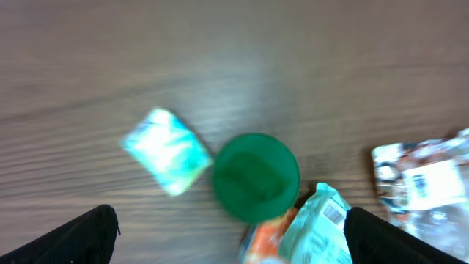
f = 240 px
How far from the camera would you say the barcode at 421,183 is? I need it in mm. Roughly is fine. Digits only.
219
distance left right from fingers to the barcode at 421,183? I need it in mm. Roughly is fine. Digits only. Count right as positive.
+175
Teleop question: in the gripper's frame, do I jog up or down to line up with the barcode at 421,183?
down
